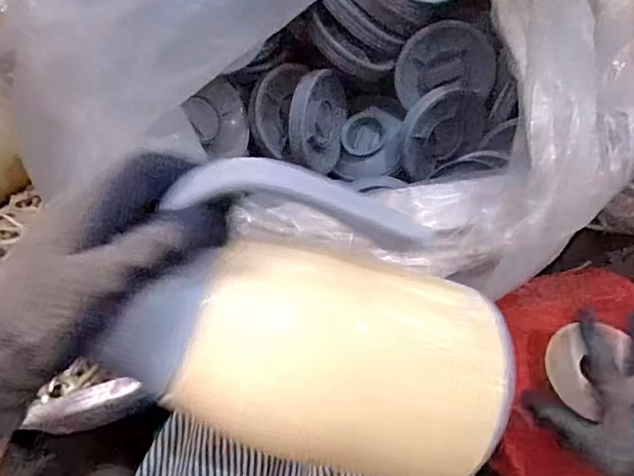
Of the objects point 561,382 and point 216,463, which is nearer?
point 216,463

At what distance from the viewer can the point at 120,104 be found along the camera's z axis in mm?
475

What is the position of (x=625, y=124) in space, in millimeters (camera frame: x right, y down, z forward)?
(280, -103, 472)

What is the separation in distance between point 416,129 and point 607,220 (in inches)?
22.27

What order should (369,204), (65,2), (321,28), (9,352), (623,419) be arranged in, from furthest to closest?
(321,28) → (65,2) → (623,419) → (369,204) → (9,352)

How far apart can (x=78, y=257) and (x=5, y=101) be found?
0.358 meters

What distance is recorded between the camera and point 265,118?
70.8 cm

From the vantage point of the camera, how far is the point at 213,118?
675mm

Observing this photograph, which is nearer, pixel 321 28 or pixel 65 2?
pixel 65 2

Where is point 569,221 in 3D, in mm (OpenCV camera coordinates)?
(234, -15, 483)

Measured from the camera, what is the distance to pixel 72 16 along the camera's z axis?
1.524 feet

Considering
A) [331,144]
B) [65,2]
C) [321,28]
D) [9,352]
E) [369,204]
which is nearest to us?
[9,352]

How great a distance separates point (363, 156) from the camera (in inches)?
30.71

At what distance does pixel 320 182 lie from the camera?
278 millimetres

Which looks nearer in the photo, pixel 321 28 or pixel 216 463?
pixel 216 463

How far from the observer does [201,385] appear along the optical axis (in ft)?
0.893

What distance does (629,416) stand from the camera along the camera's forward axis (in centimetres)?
41.4

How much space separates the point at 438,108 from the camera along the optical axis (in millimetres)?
714

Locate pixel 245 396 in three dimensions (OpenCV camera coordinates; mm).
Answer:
(-39, 86, 284)

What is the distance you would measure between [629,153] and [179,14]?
0.423 metres

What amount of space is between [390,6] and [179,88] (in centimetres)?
33.7

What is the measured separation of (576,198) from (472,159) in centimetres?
25.2

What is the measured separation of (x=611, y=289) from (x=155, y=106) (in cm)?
51.7
